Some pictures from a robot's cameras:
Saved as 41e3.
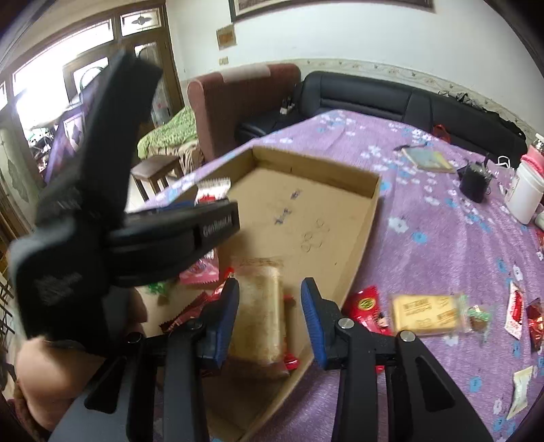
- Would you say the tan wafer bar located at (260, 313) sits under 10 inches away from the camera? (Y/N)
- Y.
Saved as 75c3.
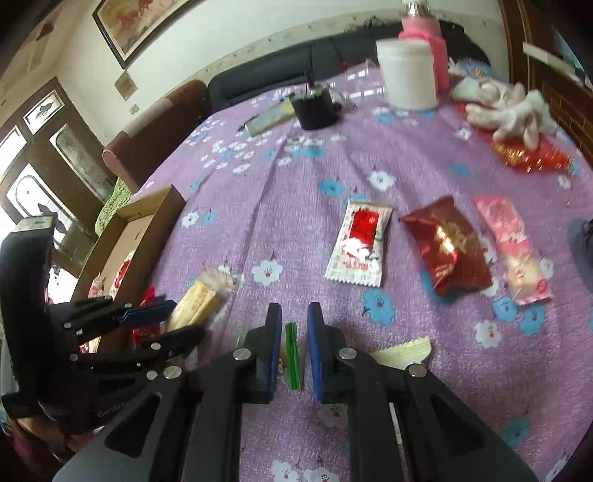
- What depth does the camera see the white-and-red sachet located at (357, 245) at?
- 6.2 inches.
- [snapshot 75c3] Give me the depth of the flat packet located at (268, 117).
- 15.1 inches.
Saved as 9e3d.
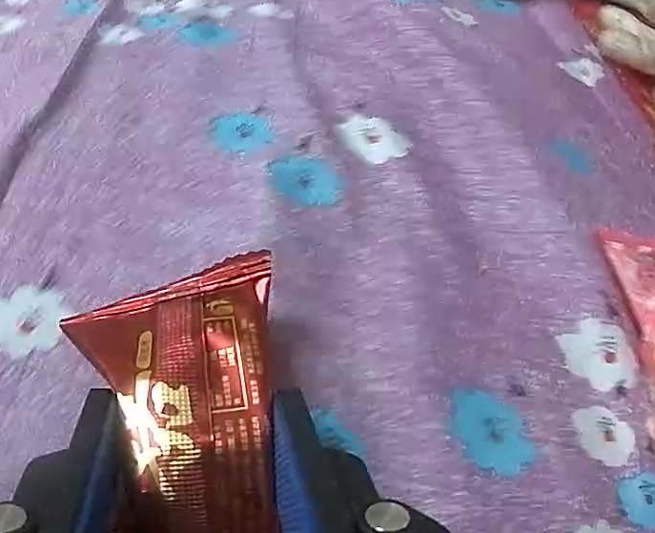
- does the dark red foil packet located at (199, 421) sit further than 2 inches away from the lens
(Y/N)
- Y.
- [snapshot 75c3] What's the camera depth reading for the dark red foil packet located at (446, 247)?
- 4.6 inches.
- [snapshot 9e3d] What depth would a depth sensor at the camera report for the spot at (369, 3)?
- 10.9 inches.
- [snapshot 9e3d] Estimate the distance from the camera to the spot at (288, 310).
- 6.2 inches.
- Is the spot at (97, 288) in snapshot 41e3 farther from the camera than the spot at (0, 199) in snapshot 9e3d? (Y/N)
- N.
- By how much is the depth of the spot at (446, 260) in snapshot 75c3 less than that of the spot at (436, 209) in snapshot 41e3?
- 4.3 inches.
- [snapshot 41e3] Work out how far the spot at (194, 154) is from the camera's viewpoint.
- 55.1 inches.
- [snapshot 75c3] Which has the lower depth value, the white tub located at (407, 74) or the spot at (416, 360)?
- The spot at (416, 360).
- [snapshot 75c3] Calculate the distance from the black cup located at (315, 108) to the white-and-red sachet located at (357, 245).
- 8.7 inches.
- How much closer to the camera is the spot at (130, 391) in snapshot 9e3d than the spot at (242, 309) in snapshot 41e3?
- 1.0 inches.
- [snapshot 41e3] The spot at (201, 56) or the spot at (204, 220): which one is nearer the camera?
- The spot at (204, 220).
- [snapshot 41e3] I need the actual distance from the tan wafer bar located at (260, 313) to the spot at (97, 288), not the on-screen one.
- 4.2 inches.
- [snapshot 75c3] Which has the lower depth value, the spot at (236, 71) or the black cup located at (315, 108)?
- The black cup located at (315, 108).
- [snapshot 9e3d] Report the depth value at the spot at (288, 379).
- 5.7 inches.
